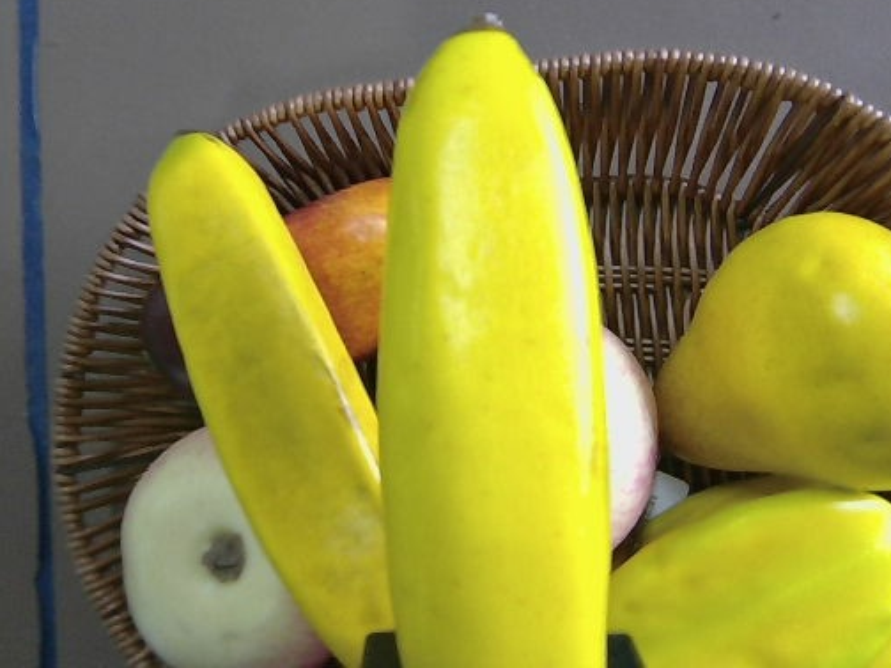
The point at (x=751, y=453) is 0.05 m above the table.
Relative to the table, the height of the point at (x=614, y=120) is 0.03 m.
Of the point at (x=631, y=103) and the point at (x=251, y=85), the point at (x=631, y=103) is higher.
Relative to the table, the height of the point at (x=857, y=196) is 0.03 m.
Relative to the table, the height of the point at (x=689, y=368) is 0.05 m.
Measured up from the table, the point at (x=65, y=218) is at 0.00 m.
